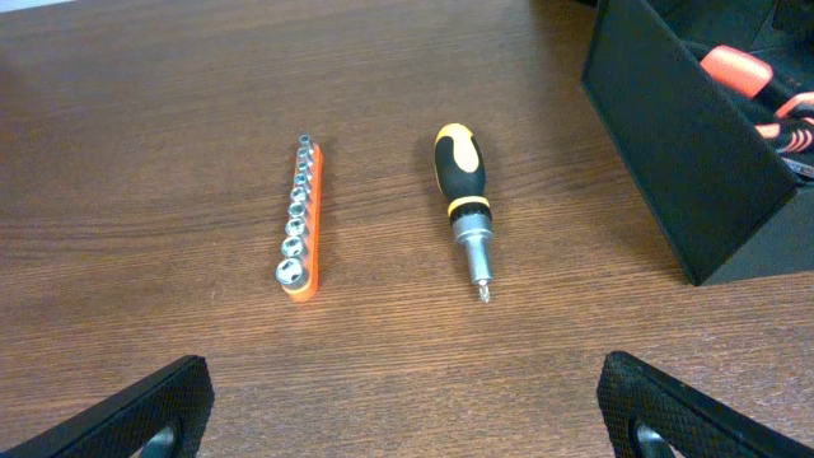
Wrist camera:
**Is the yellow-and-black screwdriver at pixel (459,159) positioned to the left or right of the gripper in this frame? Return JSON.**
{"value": "right"}

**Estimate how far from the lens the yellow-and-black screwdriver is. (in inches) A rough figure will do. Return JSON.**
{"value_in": 10}

